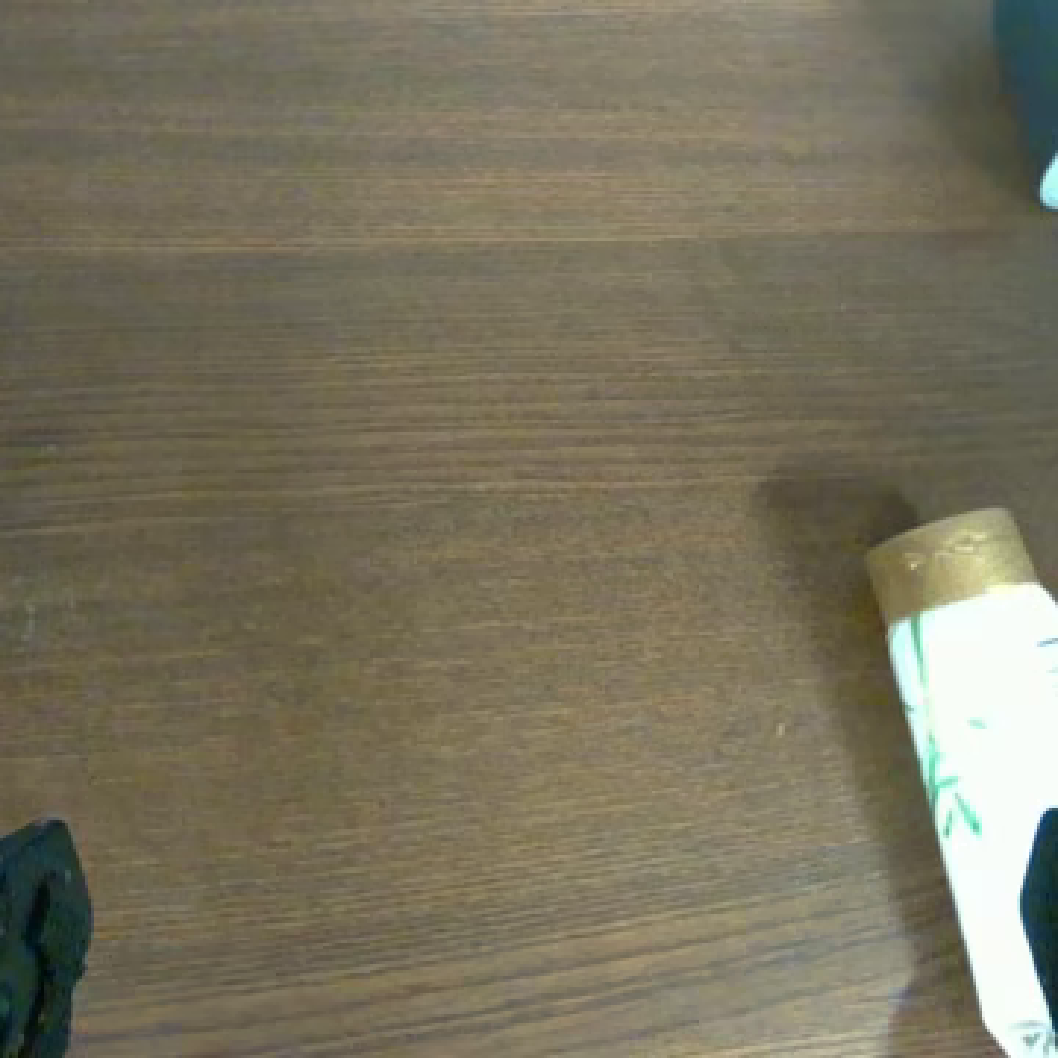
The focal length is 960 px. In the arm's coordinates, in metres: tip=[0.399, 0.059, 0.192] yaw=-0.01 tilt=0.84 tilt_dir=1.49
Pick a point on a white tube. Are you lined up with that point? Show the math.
White tube: at (1018, 739)
Where the gripper would land if it went straight down: (496, 901)
Gap right in the picture ≈ 0.148 m
Gap up in the picture ≈ 0.043 m
Picture right, in the arm's axes = (cos(yaw), sin(yaw)) = (cos(-0.01), sin(-0.01)) = (1.000, -0.010)
Picture up, in the arm's axes = (-sin(yaw), cos(yaw)) = (0.010, 1.000)
Move = gap right × picture right + gap up × picture up = 0.148 × (1.000, -0.010) + 0.043 × (0.010, 1.000) = (0.148, 0.042) m
New position = tip + move = (0.399, 0.059) + (0.148, 0.042) = (0.547, 0.101) m
Length of the move = √(0.148² + 0.042²) = 0.154 m
Lined up (within 0.02 m)? 0.154 ≥ 0.02, so no
